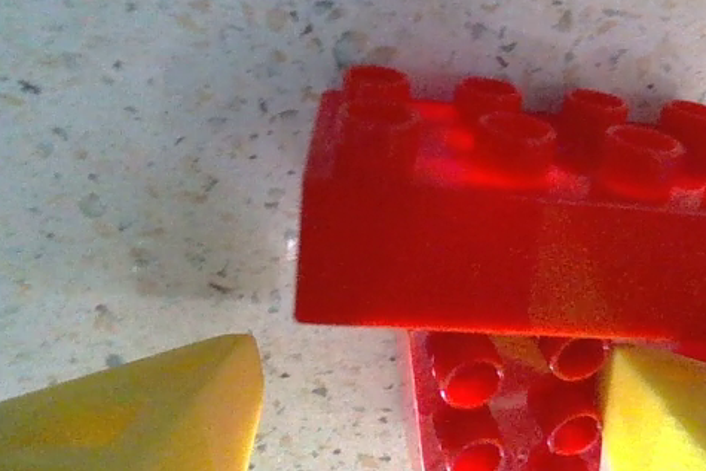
From the current fingertip position, the small red plastic brick located at x=517, y=452 is reached by moving 15 mm to the right, 16 mm down and 3 mm back.
The longer red lego located at x=471, y=214 is located 40 mm from the end effector's fingertips.
